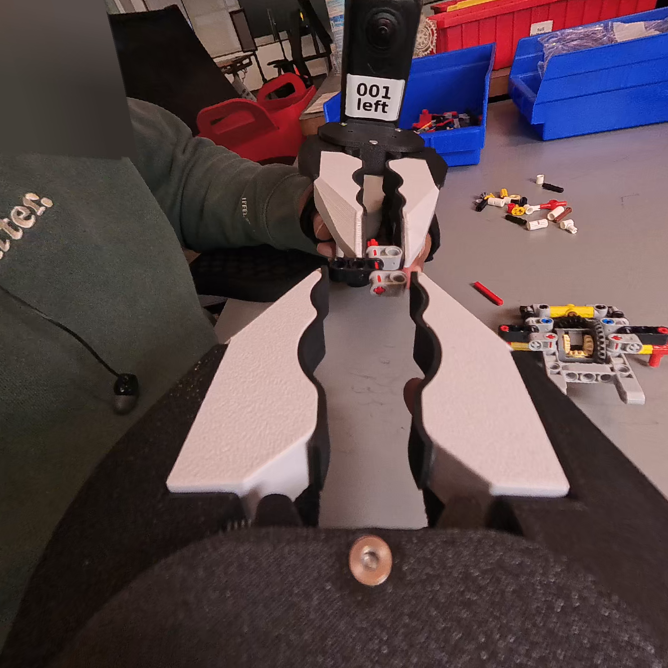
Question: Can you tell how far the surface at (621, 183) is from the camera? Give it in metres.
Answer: 0.334

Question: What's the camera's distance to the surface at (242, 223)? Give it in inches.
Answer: 14.8

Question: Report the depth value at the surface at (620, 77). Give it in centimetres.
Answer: 37.7

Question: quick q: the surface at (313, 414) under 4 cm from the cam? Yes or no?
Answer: No

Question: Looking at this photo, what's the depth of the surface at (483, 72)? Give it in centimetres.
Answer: 57.5

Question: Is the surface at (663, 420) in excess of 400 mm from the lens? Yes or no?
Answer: No

